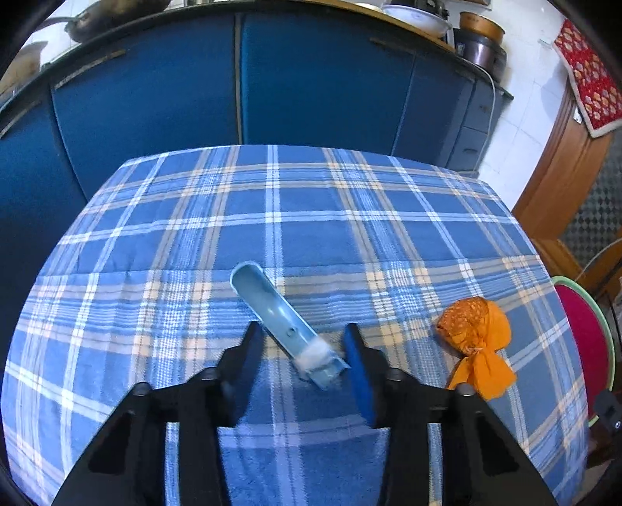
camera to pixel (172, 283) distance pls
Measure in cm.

Estimated at 14.4cm.

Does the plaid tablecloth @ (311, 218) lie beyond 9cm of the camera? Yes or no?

yes

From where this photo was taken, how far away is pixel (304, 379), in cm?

Somewhere near 11.4cm.

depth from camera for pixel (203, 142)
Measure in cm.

About 41.7cm.

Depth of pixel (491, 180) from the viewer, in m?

Estimated at 0.961m.

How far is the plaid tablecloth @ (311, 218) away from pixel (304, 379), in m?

0.123m or so.

